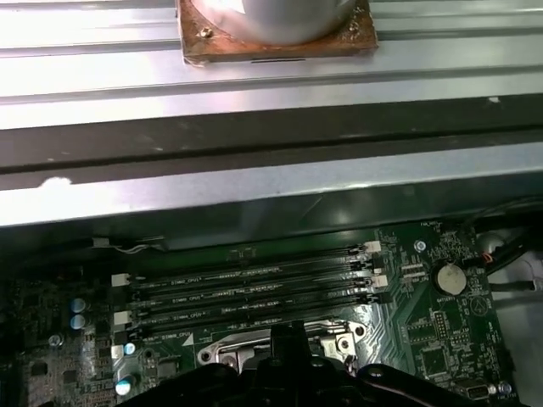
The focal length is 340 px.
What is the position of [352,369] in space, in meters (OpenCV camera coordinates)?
(0.049, 0.096, 0.198)

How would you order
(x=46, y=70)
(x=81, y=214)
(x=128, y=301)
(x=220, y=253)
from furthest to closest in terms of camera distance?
(x=46, y=70) > (x=220, y=253) > (x=128, y=301) > (x=81, y=214)

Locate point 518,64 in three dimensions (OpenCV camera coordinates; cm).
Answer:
(22.1, -12.7, 29.6)

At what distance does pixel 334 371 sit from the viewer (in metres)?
0.109

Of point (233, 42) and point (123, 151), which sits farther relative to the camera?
point (233, 42)

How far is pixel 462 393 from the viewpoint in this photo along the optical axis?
0.658ft

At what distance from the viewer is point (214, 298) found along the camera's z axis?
0.202 metres

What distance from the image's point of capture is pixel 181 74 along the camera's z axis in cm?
25.7

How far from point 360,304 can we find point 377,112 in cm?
16.5

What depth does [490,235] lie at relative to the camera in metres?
0.250

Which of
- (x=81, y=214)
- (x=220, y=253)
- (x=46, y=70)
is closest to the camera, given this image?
(x=81, y=214)

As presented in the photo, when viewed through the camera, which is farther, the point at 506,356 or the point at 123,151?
the point at 506,356

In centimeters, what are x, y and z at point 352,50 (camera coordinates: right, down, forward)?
(6.7, -12.8, 27.3)

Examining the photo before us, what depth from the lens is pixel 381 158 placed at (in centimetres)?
7.1

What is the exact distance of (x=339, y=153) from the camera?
7.0cm

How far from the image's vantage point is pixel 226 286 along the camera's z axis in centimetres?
20.3

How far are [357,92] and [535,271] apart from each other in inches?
7.51

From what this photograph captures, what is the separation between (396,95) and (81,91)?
9.63 inches

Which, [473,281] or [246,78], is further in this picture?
[246,78]

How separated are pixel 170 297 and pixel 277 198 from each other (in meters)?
0.153

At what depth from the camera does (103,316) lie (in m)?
0.194

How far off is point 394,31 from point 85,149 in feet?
0.990

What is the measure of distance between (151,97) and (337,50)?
0.496 feet
